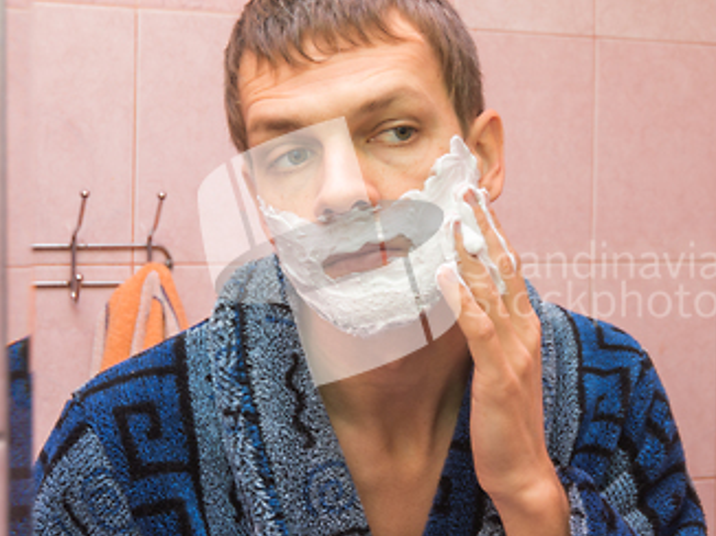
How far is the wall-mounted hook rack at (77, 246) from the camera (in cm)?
90.0
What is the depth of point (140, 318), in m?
0.884
